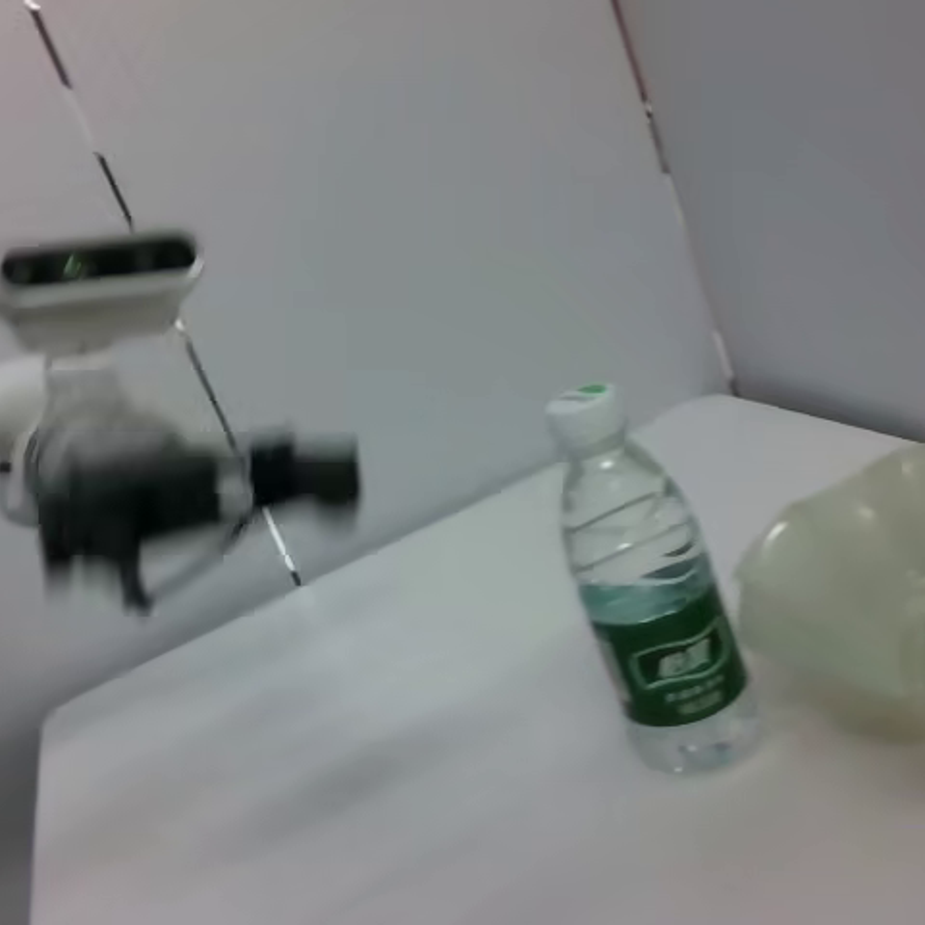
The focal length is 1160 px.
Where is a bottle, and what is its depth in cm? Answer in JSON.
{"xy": [650, 600], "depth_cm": 49.7}
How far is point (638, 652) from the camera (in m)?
0.507
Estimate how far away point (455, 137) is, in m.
0.884
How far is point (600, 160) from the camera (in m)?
0.919
